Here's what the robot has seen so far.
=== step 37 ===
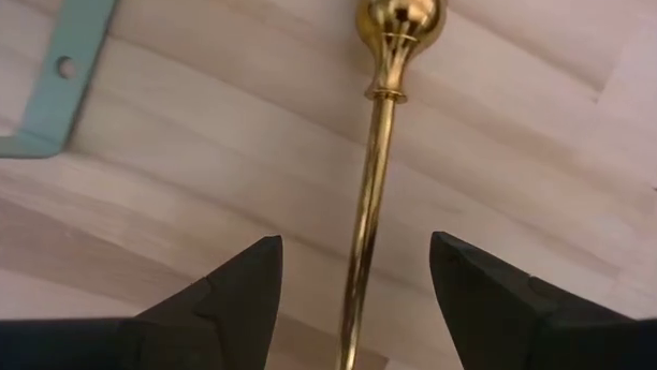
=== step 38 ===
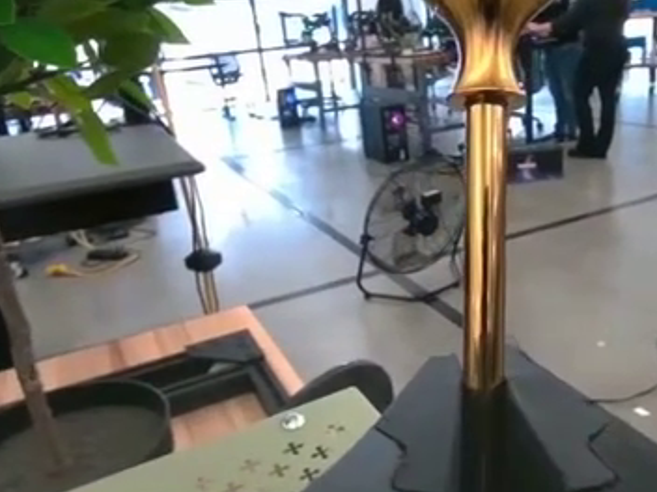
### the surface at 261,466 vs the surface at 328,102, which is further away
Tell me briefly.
The surface at 328,102 is the farther one.

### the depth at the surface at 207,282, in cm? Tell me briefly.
I'd estimate 111.1 centimeters.

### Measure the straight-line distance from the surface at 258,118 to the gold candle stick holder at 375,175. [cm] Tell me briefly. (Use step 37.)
That's roughly 4.3 centimeters.

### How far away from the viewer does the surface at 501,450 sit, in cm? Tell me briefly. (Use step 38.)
8.7 centimeters.

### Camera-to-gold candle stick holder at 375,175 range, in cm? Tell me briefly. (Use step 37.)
9.7 centimeters or so.

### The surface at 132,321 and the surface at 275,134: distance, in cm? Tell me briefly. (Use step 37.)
I'd say 8.4 centimeters.

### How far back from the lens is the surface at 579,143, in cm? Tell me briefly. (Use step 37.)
Maybe 11.7 centimeters.

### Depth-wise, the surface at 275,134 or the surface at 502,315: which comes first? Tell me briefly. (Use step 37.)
Going with the surface at 502,315.

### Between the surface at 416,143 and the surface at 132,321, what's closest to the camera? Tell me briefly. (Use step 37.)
the surface at 132,321

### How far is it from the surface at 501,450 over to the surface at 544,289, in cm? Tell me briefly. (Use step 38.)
Best guess: 258.5 centimeters.

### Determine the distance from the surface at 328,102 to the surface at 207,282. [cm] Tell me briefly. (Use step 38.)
approx 459.8 centimeters

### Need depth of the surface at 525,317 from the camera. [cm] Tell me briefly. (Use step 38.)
Around 230.2 centimeters.

